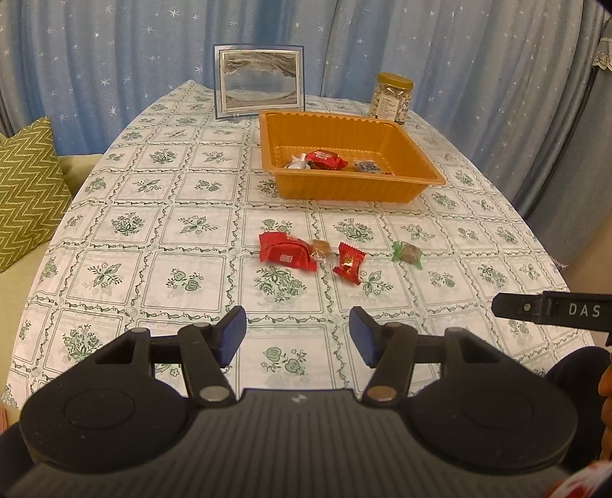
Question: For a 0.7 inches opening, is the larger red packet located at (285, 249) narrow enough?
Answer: No

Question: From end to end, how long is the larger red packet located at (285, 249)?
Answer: 6 centimetres

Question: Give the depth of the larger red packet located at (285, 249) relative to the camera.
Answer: 30 centimetres

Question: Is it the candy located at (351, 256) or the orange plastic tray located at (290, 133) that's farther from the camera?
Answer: The orange plastic tray

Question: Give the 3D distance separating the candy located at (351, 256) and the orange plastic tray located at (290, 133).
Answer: 29 centimetres

